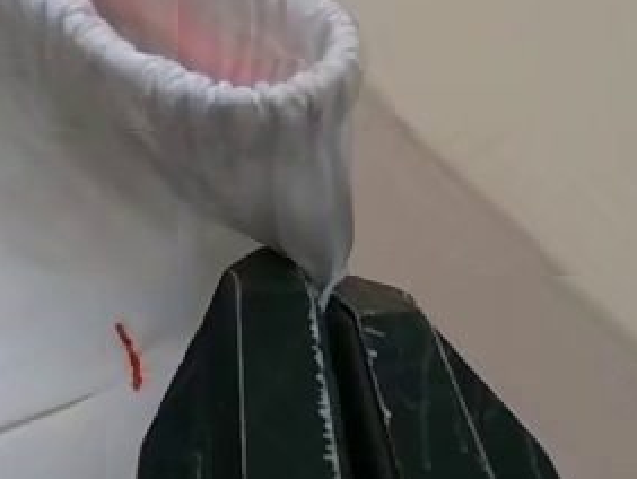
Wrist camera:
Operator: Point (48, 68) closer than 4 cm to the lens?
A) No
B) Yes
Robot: A
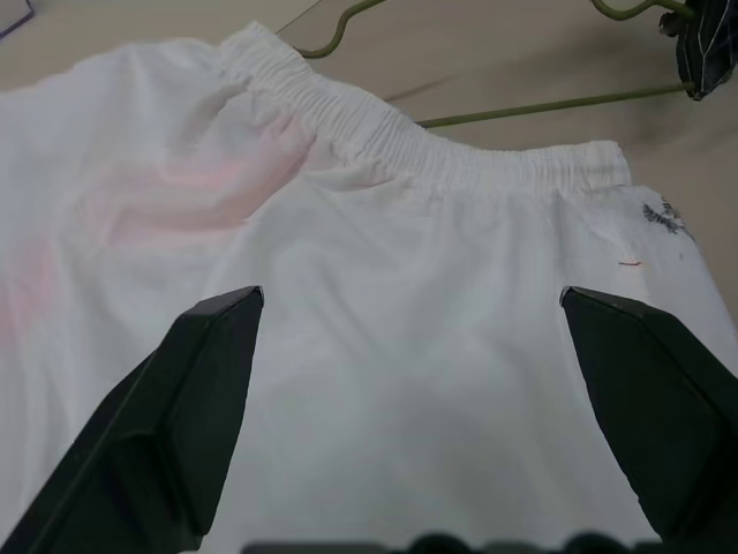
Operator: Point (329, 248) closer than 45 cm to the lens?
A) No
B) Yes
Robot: B
